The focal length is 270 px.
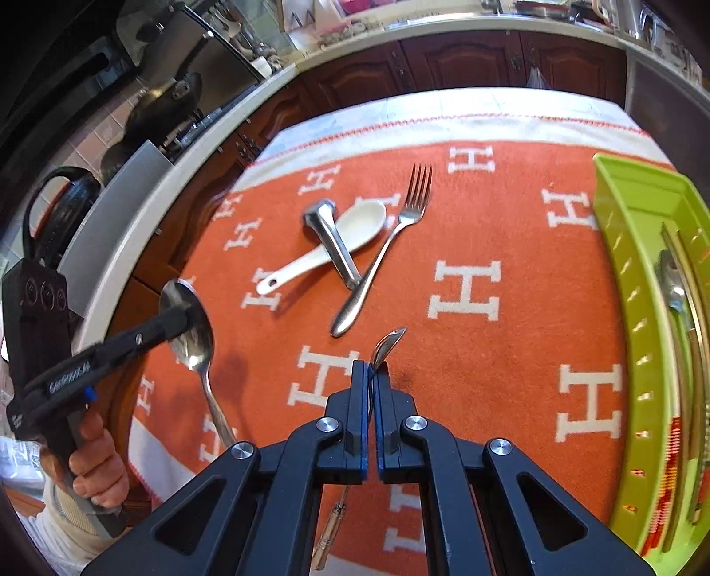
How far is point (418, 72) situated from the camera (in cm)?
60.2

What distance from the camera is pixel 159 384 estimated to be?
0.800 ft

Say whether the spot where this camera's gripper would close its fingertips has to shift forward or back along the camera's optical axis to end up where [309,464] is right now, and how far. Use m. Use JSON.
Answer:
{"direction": "back", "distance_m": 0.070}

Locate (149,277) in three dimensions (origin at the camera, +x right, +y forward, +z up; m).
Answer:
(-0.377, 0.362, 0.044)

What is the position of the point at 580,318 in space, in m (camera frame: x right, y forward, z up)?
(0.132, 0.131, -0.010)

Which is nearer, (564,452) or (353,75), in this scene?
(564,452)

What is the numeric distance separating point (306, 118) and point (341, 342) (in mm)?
857

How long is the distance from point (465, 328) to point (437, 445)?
0.337ft

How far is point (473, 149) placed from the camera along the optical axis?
0.23 metres

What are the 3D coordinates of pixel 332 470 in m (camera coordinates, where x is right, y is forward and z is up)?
(-0.009, 0.063, -0.045)

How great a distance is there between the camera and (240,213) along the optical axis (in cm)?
33.4

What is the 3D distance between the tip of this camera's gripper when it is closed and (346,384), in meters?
0.05

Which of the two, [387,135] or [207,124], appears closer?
[387,135]

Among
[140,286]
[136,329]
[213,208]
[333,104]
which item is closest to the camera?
[136,329]

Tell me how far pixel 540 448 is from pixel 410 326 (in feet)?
0.36

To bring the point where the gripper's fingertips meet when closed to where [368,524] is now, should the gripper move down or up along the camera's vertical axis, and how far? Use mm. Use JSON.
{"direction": "down", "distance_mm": 93}

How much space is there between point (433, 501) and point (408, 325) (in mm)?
129

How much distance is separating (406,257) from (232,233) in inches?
9.57

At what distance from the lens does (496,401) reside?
5.20 inches

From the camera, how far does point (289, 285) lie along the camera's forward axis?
22.9 cm

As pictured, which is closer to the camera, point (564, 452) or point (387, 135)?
point (564, 452)

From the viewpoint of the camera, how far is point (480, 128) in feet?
0.81

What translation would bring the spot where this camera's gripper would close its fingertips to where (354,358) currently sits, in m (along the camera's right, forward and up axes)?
(-0.009, 0.047, 0.000)

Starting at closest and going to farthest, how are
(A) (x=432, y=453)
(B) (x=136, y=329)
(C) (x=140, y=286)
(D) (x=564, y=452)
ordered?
(A) (x=432, y=453), (D) (x=564, y=452), (B) (x=136, y=329), (C) (x=140, y=286)

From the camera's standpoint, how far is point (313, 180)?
302 mm

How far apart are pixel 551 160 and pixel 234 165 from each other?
60.7cm

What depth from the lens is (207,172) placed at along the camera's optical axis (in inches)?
17.59
